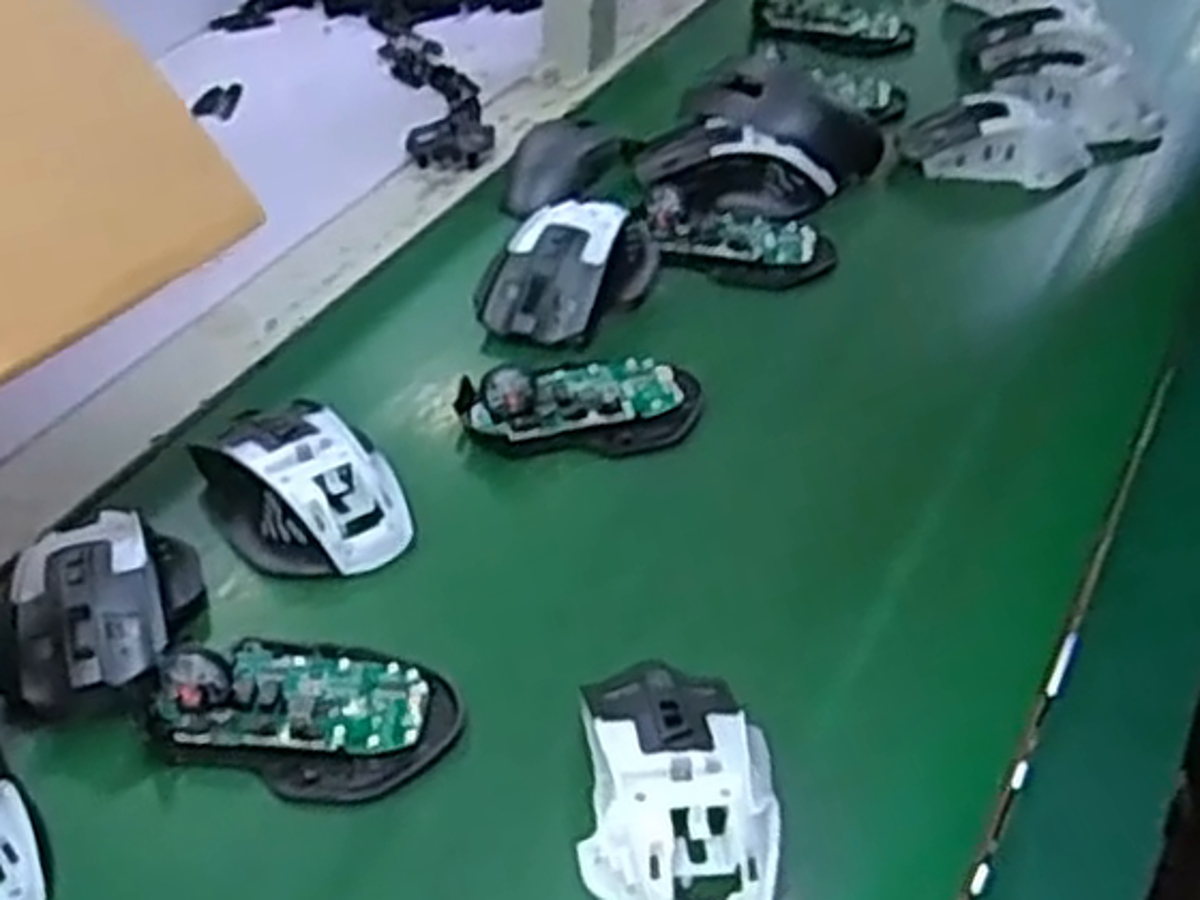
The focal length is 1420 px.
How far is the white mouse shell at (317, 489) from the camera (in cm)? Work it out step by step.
Edges: (201, 498), (407, 498)
Real size ≈ 8.9 cm
Size in the image = 407 - 201 = 206 px
Distance = focal length × real size / size in the image = 1420 × 8.9 / 206 = 61.3 cm
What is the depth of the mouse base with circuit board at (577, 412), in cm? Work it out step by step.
Edges: (455, 406), (702, 406)
Real size ≈ 11.6 cm
Size in the image = 702 - 455 = 247 px
Distance = focal length × real size / size in the image = 1420 × 11.6 / 247 = 66.7 cm
